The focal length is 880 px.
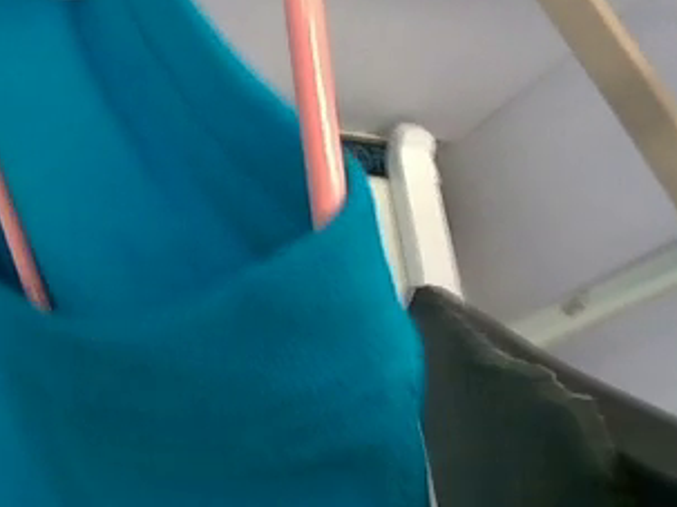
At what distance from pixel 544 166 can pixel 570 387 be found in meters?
0.583

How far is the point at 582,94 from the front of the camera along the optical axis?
0.647 metres

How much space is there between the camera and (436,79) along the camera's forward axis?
0.644 m

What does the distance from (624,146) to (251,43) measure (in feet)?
0.858

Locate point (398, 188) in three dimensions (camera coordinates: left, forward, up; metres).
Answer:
(-0.043, 0.658, 0.048)

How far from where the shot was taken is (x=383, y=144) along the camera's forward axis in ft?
2.240

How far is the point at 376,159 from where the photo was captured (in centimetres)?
67.3

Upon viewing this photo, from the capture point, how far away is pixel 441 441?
0.137 meters

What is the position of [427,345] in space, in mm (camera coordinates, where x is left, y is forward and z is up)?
(-14, 145, -15)

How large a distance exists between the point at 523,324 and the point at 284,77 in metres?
0.224

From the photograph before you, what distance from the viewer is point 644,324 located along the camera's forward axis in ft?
1.966

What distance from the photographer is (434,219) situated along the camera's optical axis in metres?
0.654

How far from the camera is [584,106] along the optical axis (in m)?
0.645

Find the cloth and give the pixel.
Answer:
[177,307]
